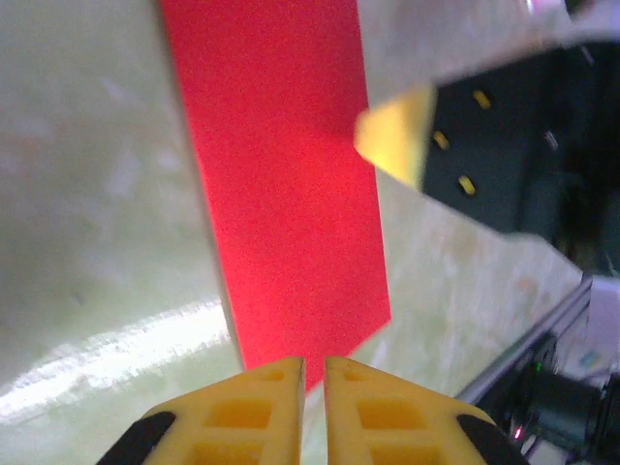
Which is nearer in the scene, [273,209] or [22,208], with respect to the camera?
[22,208]

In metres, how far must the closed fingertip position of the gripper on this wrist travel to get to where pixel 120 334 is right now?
0.066

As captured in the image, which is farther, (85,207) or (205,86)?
(205,86)

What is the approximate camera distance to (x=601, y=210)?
10.4cm

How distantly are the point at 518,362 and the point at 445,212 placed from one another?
0.233 meters

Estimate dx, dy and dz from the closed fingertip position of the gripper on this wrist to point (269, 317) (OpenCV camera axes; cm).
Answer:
(-1.8, 0.6, 6.5)

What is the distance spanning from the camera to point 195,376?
0.458ft

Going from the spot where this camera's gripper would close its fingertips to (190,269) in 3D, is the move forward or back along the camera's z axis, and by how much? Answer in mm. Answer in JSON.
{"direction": "forward", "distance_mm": 38}

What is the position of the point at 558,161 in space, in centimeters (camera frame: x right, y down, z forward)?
(8.0, -2.3, 12.2)

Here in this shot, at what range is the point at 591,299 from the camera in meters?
0.625

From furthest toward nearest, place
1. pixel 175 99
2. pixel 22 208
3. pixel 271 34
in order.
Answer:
pixel 271 34 > pixel 175 99 > pixel 22 208

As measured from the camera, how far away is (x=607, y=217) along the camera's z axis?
10.1cm

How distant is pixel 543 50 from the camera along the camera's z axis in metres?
0.113

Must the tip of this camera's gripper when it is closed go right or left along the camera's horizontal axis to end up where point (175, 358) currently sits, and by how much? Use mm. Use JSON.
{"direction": "left", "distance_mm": 48}

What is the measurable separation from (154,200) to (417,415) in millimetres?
98

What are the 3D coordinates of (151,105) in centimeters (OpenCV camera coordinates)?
(-4.9, -4.0, 11.8)

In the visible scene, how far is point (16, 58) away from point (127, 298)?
71mm

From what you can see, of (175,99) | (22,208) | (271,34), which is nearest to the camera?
(22,208)

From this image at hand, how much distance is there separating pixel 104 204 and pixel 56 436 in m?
0.069

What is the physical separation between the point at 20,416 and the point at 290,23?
15.8 cm

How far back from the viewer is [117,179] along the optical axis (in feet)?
0.373

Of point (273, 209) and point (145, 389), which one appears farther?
point (273, 209)

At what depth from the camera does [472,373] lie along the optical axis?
0.321m

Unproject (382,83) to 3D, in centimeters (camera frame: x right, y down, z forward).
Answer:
(3.7, -7.5, 19.3)

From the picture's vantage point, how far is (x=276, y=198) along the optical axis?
6.13 inches

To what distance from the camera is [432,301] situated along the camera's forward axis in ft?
0.840

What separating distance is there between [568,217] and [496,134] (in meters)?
0.037
